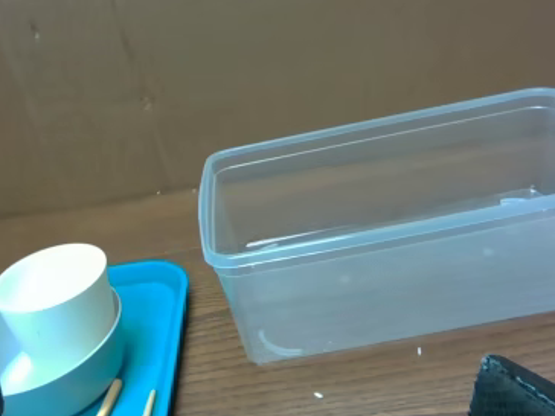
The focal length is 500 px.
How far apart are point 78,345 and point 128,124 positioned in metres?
0.35

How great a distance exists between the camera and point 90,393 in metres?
0.32

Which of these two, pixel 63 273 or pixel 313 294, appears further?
pixel 63 273

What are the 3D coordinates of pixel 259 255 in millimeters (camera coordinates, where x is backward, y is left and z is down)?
(-293, 11, 28)

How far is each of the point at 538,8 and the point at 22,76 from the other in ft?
1.94

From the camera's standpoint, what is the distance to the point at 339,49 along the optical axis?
0.57m

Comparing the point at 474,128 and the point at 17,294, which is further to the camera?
the point at 474,128

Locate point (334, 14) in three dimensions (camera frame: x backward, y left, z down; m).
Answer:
(-0.550, -0.062, -0.214)

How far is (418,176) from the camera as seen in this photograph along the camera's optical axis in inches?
18.71

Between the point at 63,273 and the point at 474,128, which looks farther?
the point at 474,128

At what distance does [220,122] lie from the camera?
60.3 centimetres

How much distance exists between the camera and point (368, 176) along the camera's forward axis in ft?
1.54

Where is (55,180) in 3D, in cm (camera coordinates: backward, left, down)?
(-63.2, 29.5, -3.6)

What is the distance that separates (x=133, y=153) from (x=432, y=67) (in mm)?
374

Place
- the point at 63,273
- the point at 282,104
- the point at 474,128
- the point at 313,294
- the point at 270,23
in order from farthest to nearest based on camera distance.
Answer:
1. the point at 282,104
2. the point at 270,23
3. the point at 474,128
4. the point at 63,273
5. the point at 313,294

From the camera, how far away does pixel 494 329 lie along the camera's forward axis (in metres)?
0.35

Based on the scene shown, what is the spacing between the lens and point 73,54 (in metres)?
0.56

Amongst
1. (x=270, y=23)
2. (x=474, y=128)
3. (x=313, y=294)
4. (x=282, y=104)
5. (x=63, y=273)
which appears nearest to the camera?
(x=313, y=294)

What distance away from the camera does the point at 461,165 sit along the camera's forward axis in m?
0.47

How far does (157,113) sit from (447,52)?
0.34 metres

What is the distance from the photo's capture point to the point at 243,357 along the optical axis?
35.7 cm

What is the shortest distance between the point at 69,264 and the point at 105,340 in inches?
2.49

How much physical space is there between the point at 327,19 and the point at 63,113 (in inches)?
13.17
